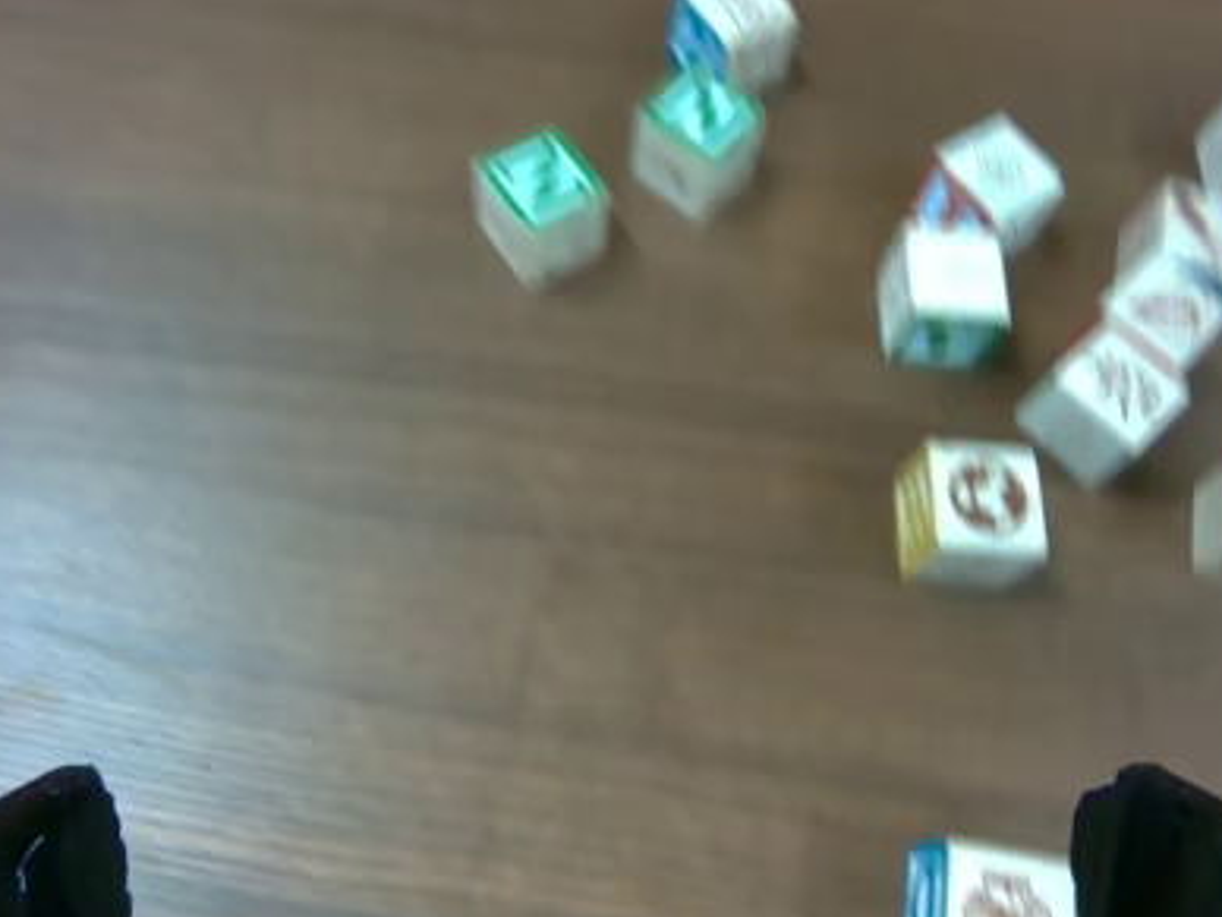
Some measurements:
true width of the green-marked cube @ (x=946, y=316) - 4cm
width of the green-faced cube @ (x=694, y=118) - 4cm
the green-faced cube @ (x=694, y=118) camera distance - 32cm
